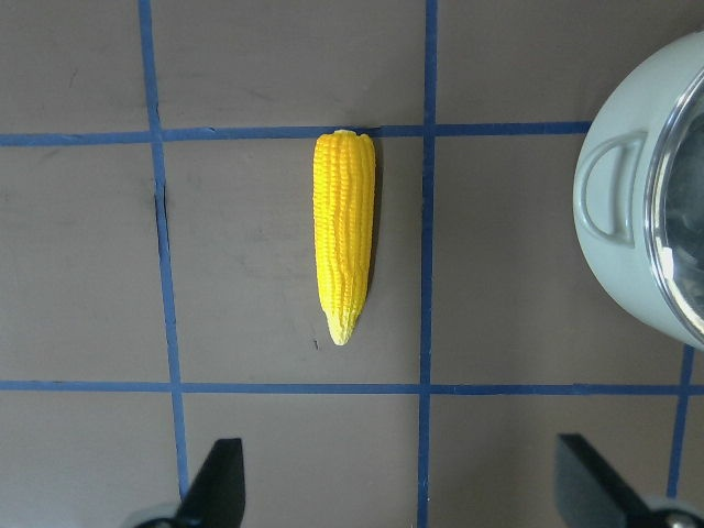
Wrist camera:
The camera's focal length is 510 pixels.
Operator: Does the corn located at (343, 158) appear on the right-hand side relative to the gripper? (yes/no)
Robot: No
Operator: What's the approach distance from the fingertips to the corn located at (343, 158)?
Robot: 25.3cm
